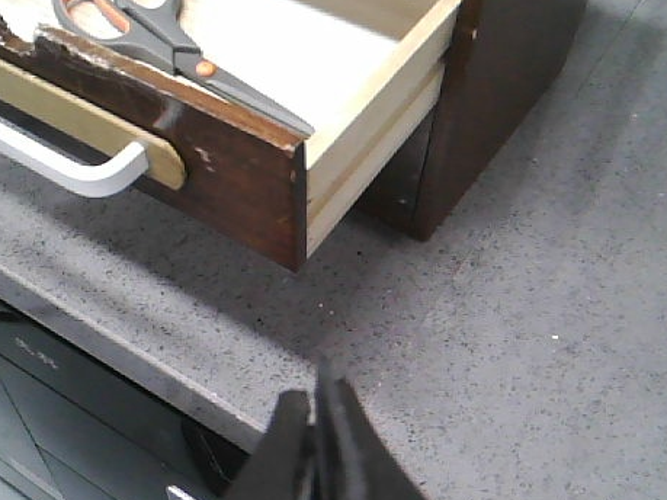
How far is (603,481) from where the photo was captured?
383 mm

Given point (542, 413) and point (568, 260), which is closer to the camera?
point (542, 413)

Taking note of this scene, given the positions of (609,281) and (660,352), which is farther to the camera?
(609,281)

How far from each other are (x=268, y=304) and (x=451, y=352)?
115mm

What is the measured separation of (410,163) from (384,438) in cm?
16.5

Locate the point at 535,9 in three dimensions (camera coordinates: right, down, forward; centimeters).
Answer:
(12.2, -14.6, 44.0)

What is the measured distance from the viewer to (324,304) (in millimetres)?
447

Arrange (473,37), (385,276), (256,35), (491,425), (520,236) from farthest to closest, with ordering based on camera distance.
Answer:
(520,236)
(385,276)
(256,35)
(491,425)
(473,37)

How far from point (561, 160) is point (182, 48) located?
303 millimetres

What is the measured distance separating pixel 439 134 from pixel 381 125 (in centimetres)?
8.9

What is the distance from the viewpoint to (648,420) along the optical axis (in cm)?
40.8

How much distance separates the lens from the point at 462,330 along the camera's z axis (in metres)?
0.441

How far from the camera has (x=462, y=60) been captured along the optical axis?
0.376m

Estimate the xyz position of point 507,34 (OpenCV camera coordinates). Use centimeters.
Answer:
(9.9, -12.3, 41.4)

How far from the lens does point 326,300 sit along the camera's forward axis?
449 millimetres

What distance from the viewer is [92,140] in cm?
33.8

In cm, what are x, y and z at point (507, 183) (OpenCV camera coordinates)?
(12.8, -4.9, 53.1)

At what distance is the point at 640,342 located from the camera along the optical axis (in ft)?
1.456

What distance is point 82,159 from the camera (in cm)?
36.4

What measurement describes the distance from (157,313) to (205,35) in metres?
0.171

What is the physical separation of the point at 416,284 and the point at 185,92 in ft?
0.743

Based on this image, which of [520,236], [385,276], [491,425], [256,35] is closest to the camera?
[491,425]
